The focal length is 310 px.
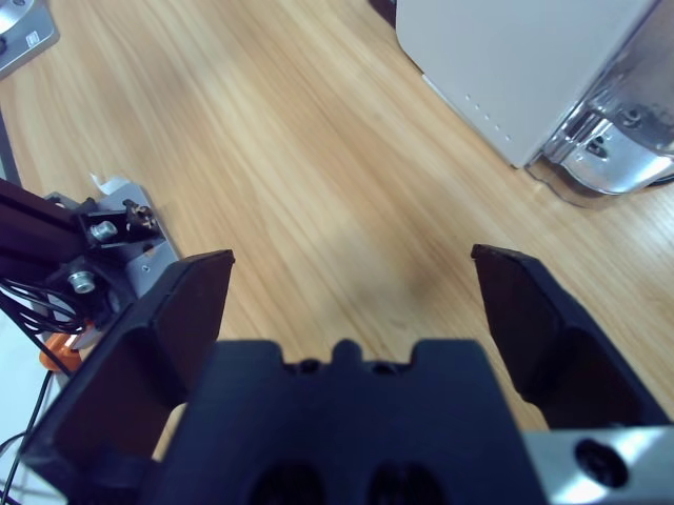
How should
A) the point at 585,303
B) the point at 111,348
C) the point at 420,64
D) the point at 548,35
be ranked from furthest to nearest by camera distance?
the point at 420,64
the point at 585,303
the point at 548,35
the point at 111,348

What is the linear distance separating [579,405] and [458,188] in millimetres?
213

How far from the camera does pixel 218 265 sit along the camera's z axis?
0.360ft

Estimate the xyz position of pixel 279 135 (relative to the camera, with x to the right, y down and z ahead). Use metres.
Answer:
(-0.060, -0.120, 0.284)

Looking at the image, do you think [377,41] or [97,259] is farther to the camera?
[377,41]

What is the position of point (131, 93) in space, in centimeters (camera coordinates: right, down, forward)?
(-21.8, -17.8, 31.3)

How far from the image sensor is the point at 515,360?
90 mm

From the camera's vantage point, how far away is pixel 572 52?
0.162 meters

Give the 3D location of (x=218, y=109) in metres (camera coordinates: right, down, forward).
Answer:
(-0.121, -0.150, 0.297)

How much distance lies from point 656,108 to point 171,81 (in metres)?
0.386

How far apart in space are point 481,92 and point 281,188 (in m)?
0.174

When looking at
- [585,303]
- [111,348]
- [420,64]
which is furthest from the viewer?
[420,64]

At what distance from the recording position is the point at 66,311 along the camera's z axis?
8.73 inches

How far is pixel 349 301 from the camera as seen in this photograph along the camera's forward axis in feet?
0.792

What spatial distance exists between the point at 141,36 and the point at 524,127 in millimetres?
397

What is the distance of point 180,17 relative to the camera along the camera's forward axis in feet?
1.092

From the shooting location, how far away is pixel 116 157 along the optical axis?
29.6cm

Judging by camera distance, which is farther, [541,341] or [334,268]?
[334,268]

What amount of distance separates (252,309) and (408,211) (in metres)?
0.148

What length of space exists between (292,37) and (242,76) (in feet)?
0.210

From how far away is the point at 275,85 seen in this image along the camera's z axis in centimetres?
29.8

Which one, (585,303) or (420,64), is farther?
(420,64)

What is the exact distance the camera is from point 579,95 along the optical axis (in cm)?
17.5
